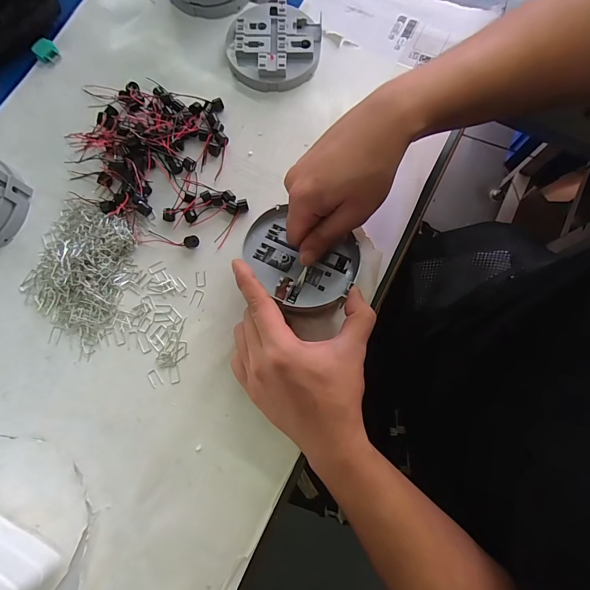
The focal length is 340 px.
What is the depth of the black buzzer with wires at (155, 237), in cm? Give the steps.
Edge pixels: (139, 235), (199, 243)
Actual size ≈ 6.0 cm
Size in pixels = √((199 - 139)² + (243 - 235)²) = 61 px
Distance from the camera = focal length · actual size / size in pixels = 340 · 6.0 / 61 = 33.4 cm
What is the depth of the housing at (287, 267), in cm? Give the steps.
Edge pixels: (244, 238), (351, 287)
Actual size ≈ 10.4 cm
Size in pixels = √((351 - 244)² + (287 - 238)²) = 118 px
Distance from the camera = focal length · actual size / size in pixels = 340 · 10.4 / 118 = 30.0 cm
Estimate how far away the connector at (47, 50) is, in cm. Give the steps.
Edge pixels: (37, 40), (53, 62)
Actual size ≈ 3.0 cm
Size in pixels = √((53 - 37)² + (62 - 40)²) = 27 px
Distance from the camera = focal length · actual size / size in pixels = 340 · 3.0 / 27 = 37.8 cm
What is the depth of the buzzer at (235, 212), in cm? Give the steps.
Edge pixels: (246, 199), (214, 240)
Actual size ≈ 5.1 cm
Size in pixels = √((246 - 214)² + (240 - 199)²) = 52 px
Distance from the camera = focal length · actual size / size in pixels = 340 · 5.1 / 52 = 33.3 cm
